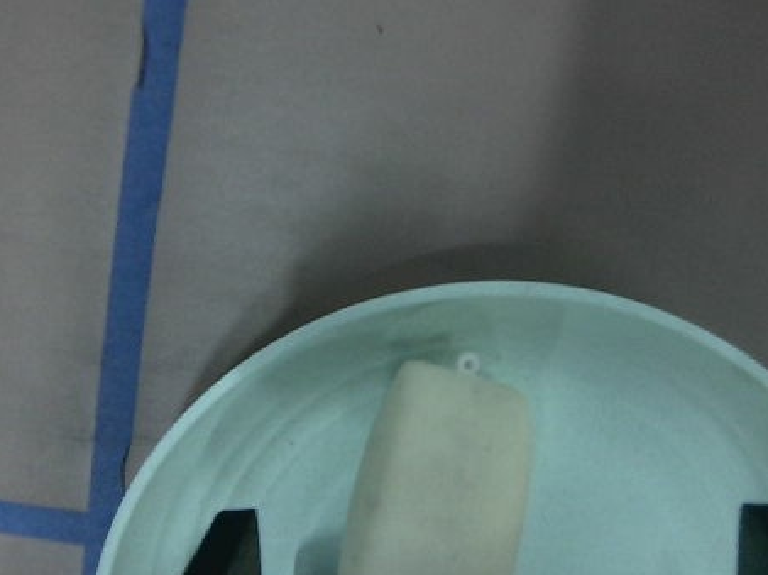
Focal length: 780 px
To center the plate at column 662, row 428 on the tool axis, the gripper moves 2 in to the right and 0 in up.
The along-axis distance from the fingertips to the plate at column 662, row 428 works out to 2 in.
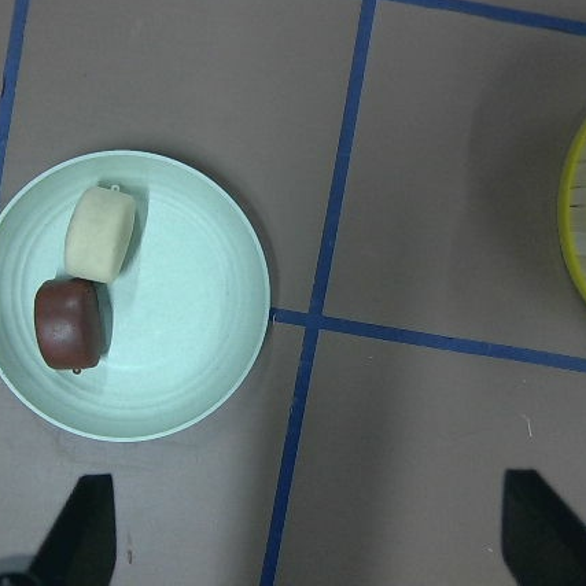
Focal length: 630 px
The along-axis distance from the fingertips to the plate at column 185, row 308 works out to 12 in.
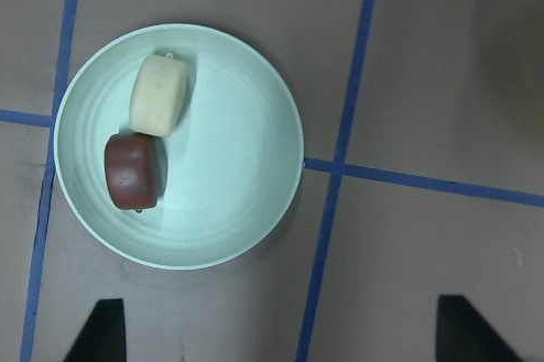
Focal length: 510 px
The along-axis distance from the fingertips to the plate at column 230, row 156 works out to 10 in.
